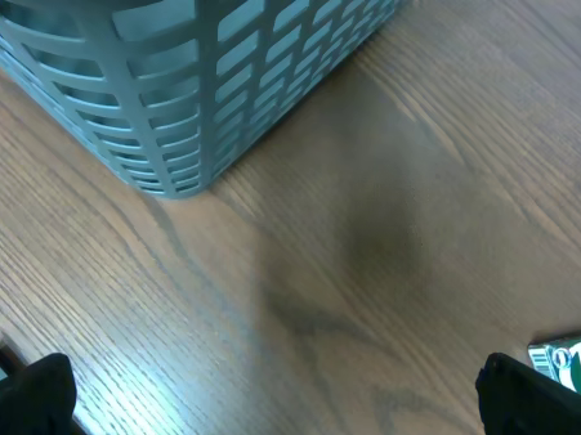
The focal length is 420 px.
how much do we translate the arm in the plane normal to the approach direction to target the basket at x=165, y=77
left: 4.1 centimetres / up: 5.5 centimetres
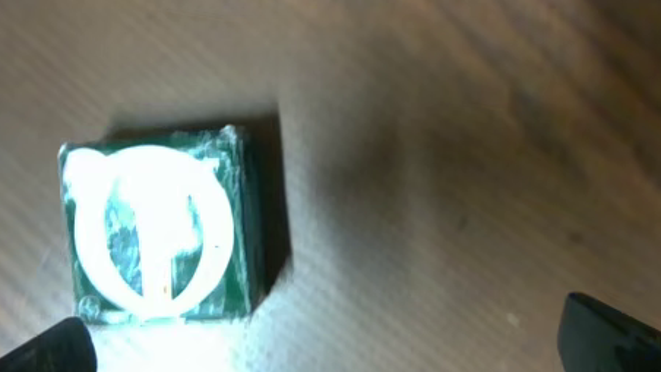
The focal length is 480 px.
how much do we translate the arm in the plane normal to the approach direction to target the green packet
left: 5.0 centimetres / up: 0.1 centimetres
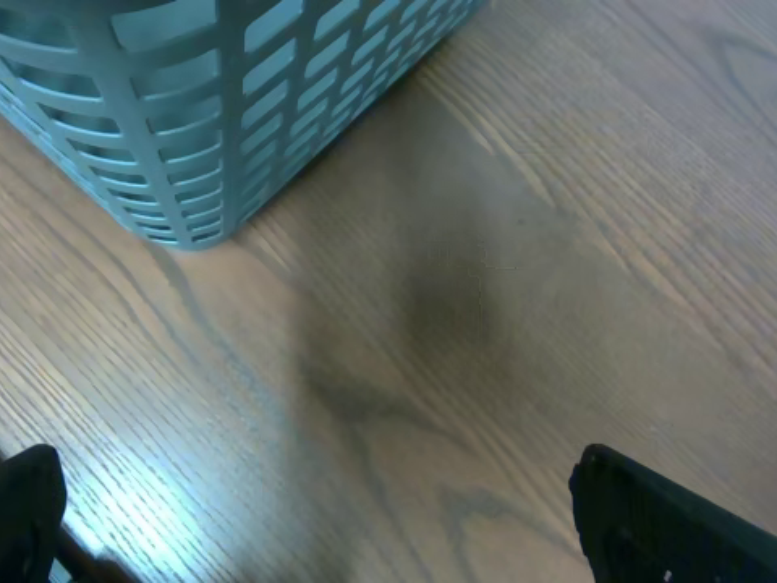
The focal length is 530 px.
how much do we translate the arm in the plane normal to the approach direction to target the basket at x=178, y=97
left: 4.1 centimetres / up: 5.5 centimetres
